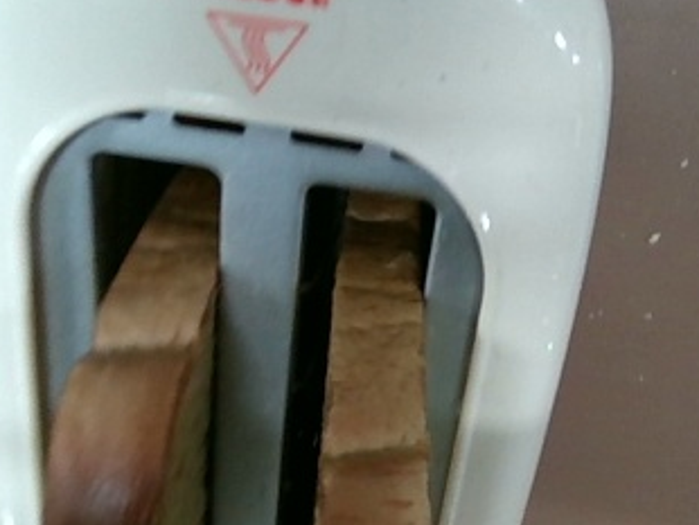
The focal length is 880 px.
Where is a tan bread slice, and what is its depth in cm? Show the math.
Pixel: (370, 521)
Edges: (323, 423), (426, 433)
Size in the image = √((426 - 323)² + (433 - 423)²) = 103 px
Physical size ≈ 1.7 cm
Distance = focal length · physical size / size in the image = 880 · 1.7 / 103 = 14.5 cm
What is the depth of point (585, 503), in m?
0.388
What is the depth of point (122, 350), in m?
0.154
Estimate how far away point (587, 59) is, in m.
0.153
